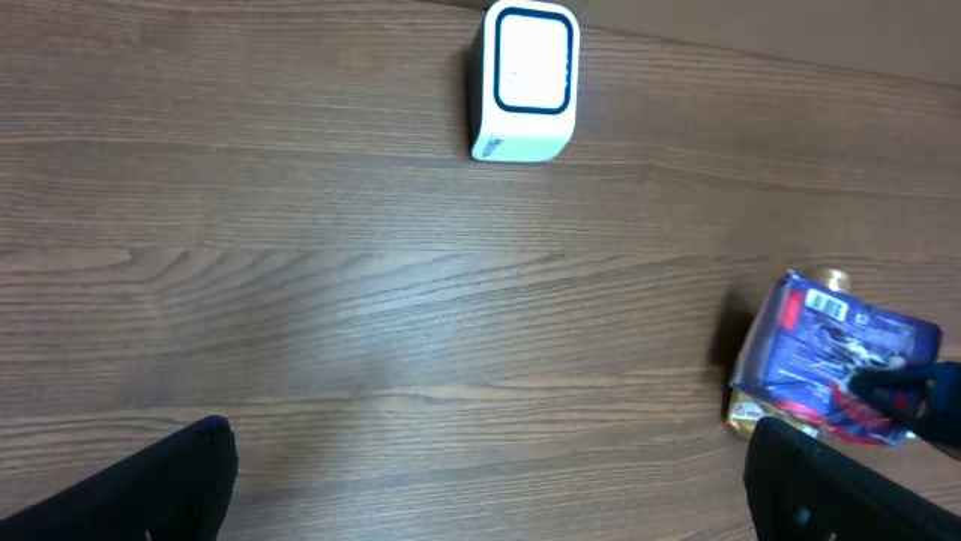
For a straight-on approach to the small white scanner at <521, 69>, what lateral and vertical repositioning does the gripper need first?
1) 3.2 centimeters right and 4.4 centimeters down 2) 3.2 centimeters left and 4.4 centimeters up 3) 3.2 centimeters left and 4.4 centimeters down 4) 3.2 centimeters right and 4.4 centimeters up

4

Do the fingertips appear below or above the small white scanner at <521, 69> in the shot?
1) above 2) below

2

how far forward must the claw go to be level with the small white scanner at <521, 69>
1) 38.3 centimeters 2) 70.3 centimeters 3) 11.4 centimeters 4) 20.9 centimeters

1

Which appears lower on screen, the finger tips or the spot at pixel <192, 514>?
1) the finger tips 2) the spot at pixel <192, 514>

2

